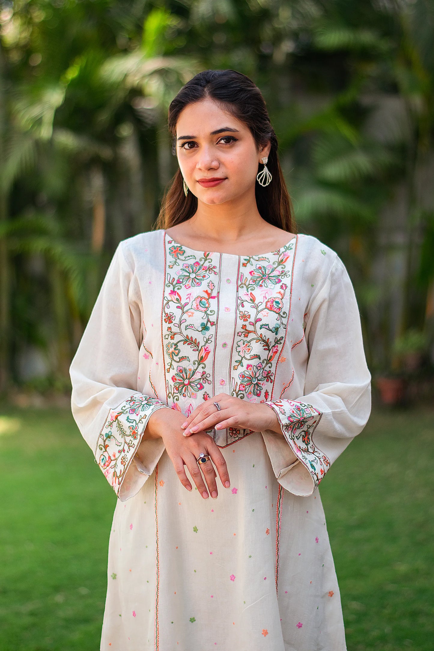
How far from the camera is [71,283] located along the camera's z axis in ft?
18.9

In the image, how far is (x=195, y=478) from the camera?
4.00 feet

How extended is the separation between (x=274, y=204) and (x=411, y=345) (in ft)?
13.1

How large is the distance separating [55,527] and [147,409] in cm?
224

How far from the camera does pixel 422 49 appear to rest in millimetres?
4945

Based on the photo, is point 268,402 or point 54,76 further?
point 54,76

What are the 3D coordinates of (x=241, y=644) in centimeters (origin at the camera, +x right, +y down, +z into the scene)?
(5, 62, 129)

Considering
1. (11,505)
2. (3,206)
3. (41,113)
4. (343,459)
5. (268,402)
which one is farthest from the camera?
(3,206)

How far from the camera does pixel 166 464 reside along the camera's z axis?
1.36 meters

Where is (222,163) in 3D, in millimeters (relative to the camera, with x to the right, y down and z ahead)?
(10, -320, 1315)

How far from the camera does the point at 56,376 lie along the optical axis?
6.19 m

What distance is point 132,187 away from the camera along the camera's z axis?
232 inches

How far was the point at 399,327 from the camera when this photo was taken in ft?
18.7

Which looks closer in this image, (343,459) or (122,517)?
(122,517)

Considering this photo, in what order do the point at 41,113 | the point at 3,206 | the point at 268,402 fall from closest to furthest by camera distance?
the point at 268,402 → the point at 41,113 → the point at 3,206

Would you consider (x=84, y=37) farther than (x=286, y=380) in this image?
Yes

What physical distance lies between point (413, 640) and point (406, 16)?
14.7ft

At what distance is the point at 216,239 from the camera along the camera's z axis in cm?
144

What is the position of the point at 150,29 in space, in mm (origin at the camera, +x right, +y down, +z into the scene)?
(-451, -2023, 4551)

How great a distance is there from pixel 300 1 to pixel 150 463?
5.01 meters

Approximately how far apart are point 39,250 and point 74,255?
0.57 metres

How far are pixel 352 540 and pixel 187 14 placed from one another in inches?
179

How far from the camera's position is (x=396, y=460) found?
13.6 feet
